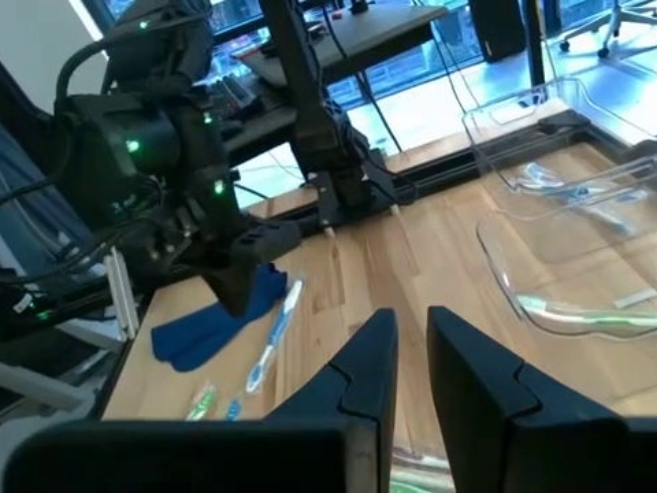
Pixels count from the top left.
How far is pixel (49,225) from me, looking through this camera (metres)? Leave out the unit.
1.434
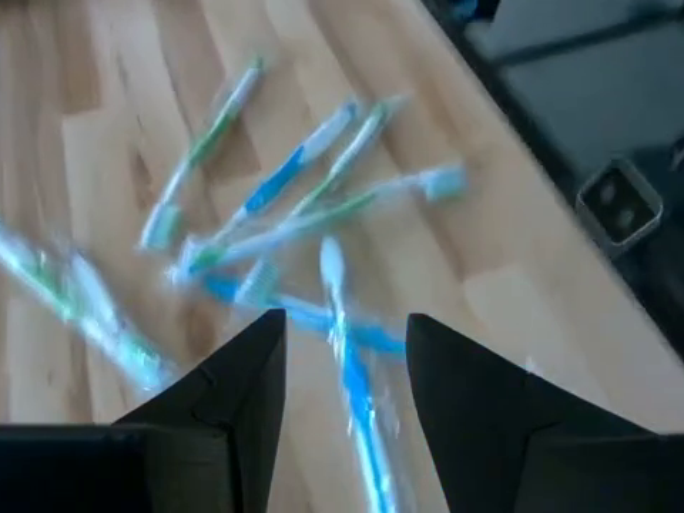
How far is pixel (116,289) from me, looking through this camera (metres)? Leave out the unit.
0.270
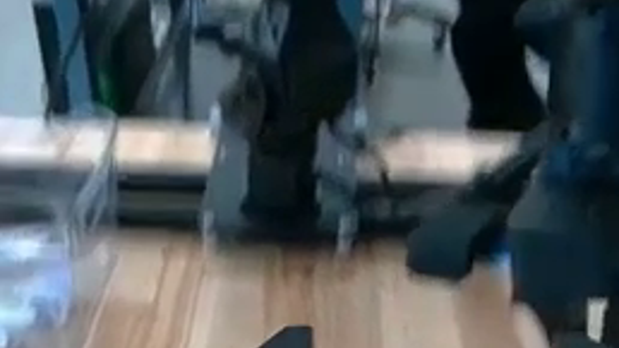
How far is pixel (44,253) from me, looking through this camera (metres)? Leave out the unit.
0.575
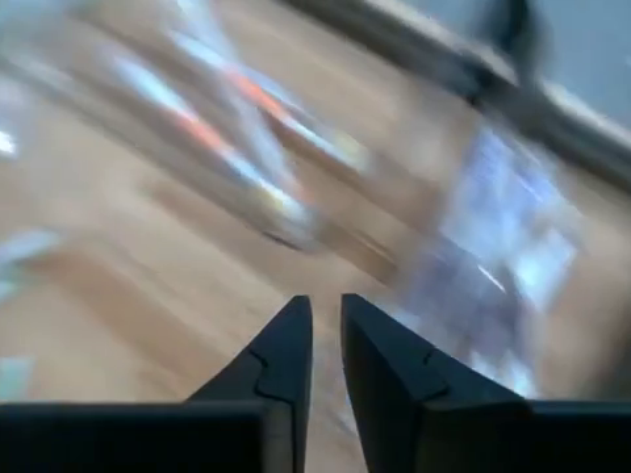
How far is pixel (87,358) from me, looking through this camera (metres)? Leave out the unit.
0.289
